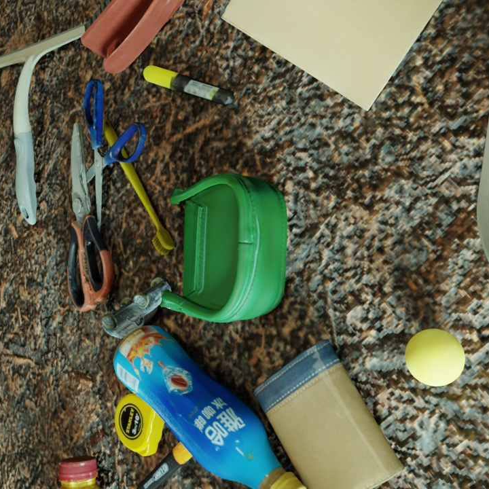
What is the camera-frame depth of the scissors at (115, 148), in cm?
69.5
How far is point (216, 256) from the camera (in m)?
0.527
